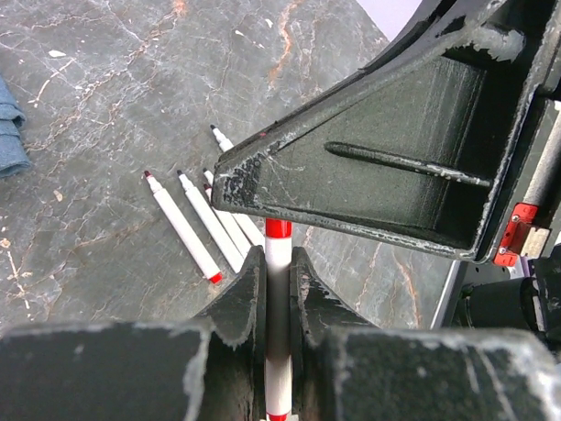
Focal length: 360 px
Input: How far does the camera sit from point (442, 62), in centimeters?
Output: 10.1 cm
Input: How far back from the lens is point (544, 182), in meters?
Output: 0.098 m
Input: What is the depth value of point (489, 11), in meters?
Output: 0.090 m
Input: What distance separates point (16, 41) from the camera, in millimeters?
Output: 227 mm
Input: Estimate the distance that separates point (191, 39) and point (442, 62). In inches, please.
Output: 10.2 in
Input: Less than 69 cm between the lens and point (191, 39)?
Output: Yes
